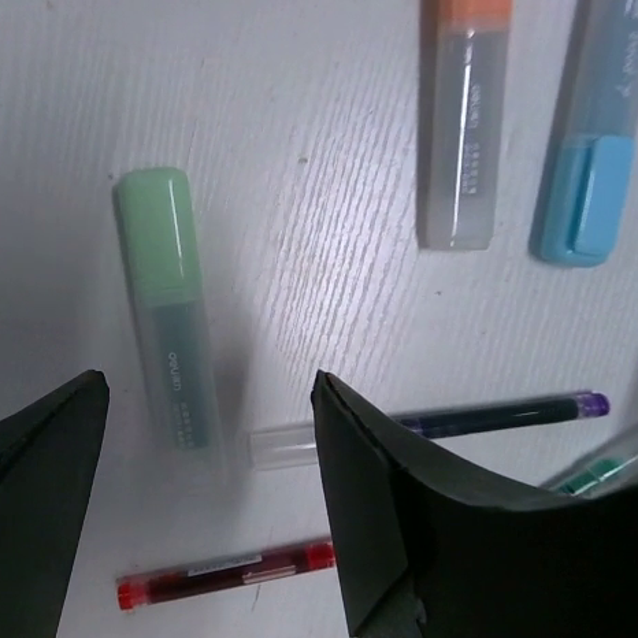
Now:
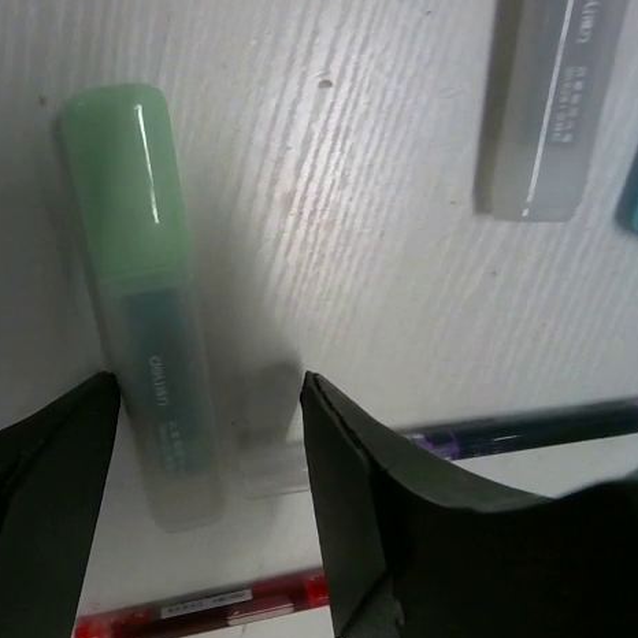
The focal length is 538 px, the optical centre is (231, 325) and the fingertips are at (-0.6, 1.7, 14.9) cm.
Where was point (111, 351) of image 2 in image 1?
[143, 348]
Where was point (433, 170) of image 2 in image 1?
[384, 217]
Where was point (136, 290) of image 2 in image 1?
[164, 303]
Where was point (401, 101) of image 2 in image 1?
[357, 170]
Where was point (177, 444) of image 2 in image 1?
[187, 421]
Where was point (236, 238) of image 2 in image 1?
[242, 268]
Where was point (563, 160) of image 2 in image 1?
[473, 206]
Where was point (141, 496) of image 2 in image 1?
[162, 466]
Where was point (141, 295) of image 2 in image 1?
[168, 306]
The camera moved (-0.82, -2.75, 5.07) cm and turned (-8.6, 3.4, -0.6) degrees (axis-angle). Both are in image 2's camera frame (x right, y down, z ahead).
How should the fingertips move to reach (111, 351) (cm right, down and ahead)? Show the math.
In image 1: (143, 348)
Lens distortion: small
With the camera's turn undone = (143, 348) rotated by (8.6, -3.4, 0.6) degrees = (109, 266)
Parallax in y = 266 - 351 = -85 px
Pixels from centre = 266 - 325 = -59 px
Depth = (focal length · move down - pixels from centre · move ahead) / parallax = (538 · (-2.75) - (-59) · 5.07) / (-85) = (-1479.5 - (-299.13)) / (-85) = -1180.37 / (-85) = 13.9 cm
Right of the camera = (x - centre x) · depth / focal length = (111 - 231) · 13.9 / 538 = -3.1 cm
Down from the camera = (y - centre y) · depth / focal length = (351 - 325) · 13.9 / 538 = 0.7 cm
Offset = (right, down, depth) - fingertips = (-3.1, 0.7, 13.9) - (-0.6, 1.7, 14.9) = (-2.5, -1.0, -1.0) cm
Between the fingers? maybe
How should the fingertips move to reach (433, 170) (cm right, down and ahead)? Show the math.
In image 1: (384, 217)
Lens distortion: small
With the camera's turn undone = (384, 217) rotated by (8.6, -3.4, 0.6) degrees = (357, 134)
Parallax in x = 357 - 433 = -76 px
Pixels from centre = 357 - 231 = 126 px
Depth = (focal length · move right - pixels from centre · move ahead) / parallax = (538 · (-0.82) - 126 · 5.07) / (-76) = (-441.16 - 638.82) / (-76) = -1079.98 / (-76) = 14.2 cm
Right of the camera = (x - centre x) · depth / focal length = (433 - 231) · 14.2 / 538 = 5.3 cm
Down from the camera = (y - centre y) · depth / focal length = (170 - 325) · 14.2 / 538 = -4.1 cm
Offset = (right, down, depth) - fingertips = (5.3, -4.1, 14.2) - (-0.6, 1.7, 14.9) = (5.9, -5.8, -0.7) cm
Between the fingers? no
